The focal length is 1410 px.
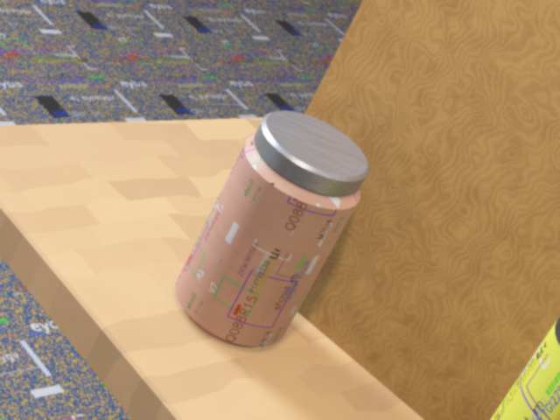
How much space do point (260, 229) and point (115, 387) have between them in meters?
0.12

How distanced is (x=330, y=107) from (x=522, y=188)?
0.450ft

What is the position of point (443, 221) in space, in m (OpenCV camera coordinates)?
(0.099, 0.007, 0.853)

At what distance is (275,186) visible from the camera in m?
0.81

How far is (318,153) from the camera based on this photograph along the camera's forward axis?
81.8 centimetres

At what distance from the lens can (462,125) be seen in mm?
834

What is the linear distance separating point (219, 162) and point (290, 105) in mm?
2250

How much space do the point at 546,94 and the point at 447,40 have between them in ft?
0.23

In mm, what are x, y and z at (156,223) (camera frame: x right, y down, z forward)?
(-83, 9, 941)

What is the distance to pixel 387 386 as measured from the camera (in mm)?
897

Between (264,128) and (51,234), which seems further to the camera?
(51,234)

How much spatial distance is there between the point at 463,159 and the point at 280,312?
5.63 inches

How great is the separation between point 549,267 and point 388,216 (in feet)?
0.36

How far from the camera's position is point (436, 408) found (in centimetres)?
87.9

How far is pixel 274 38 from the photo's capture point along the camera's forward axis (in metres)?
3.58

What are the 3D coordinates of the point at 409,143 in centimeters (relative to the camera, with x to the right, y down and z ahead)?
(7.9, -4.1, 85.6)

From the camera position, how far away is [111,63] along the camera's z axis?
3.06m

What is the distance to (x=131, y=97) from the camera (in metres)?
2.97

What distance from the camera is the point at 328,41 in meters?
3.73
